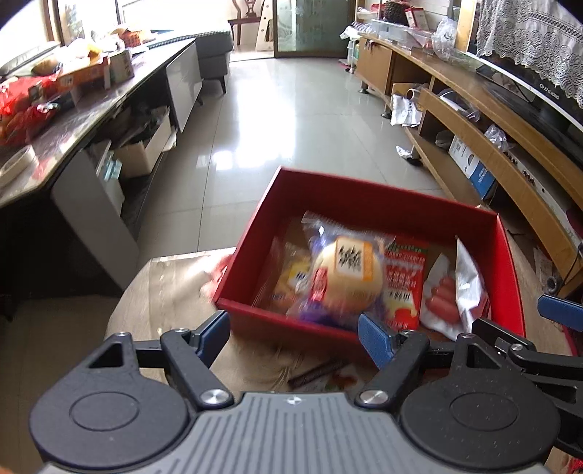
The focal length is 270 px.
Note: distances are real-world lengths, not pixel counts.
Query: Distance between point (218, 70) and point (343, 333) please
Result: ~1550 mm
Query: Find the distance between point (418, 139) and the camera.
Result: About 786 mm from the camera.
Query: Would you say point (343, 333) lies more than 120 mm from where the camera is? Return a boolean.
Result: true
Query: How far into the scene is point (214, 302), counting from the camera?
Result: Estimated at 202 mm.
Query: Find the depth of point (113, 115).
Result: 402 mm.
